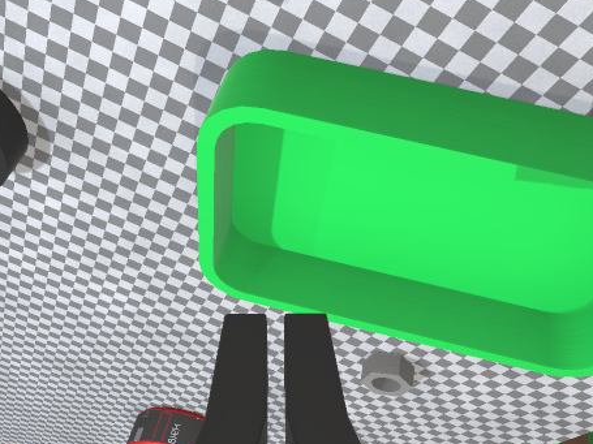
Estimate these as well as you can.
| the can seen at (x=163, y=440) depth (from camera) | 449 mm |
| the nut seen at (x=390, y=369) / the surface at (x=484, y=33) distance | 202 mm |
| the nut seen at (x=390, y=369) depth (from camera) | 334 mm |
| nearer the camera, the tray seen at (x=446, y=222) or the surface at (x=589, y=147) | the surface at (x=589, y=147) |
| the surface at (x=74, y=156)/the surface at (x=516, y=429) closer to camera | the surface at (x=74, y=156) |
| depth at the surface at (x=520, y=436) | 384 mm |
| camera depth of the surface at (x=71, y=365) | 451 mm |
